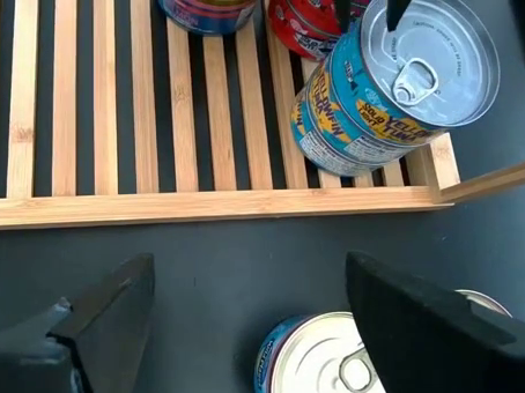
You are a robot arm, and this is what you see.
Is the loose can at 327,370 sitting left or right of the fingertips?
right
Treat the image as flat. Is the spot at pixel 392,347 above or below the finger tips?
below
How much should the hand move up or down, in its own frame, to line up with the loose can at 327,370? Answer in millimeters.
down: 110
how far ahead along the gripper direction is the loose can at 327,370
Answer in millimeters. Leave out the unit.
76
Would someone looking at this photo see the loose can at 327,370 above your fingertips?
no
